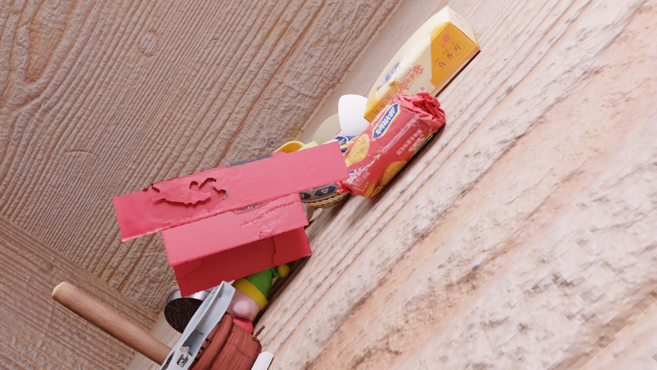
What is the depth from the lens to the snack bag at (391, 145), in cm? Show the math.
Edge pixels: (431, 96), (338, 193)
Actual size across the view ≈ 18.0 cm
Apparent size = √((431 − 338)² + (193 − 96)²) = 134 px
Focal length ≈ 470 px
Distance = focal length × actual size / apparent size = 470 × 18.0 / 134 = 63.1 cm
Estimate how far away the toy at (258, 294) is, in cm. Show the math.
Edge pixels: (286, 263), (245, 330)
Actual size across the view ≈ 13.1 cm
Apparent size = √((286 − 245)² + (330 − 263)²) = 79 px
Distance = focal length × actual size / apparent size = 470 × 13.1 / 79 = 77.9 cm
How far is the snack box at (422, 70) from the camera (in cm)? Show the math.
Edge pixels: (466, 21), (367, 120)
Actual size across the view ≈ 22.9 cm
Apparent size = √((466 − 367)² + (120 − 21)²) = 140 px
Distance = focal length × actual size / apparent size = 470 × 22.9 / 140 = 76.9 cm
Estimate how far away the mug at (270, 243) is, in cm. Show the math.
Edge pixels: (234, 252), (298, 252)
Actual size across the view ≈ 12.5 cm
Apparent size = 298 − 234 = 64 px
Distance = focal length × actual size / apparent size = 470 × 12.5 / 64 = 91.8 cm
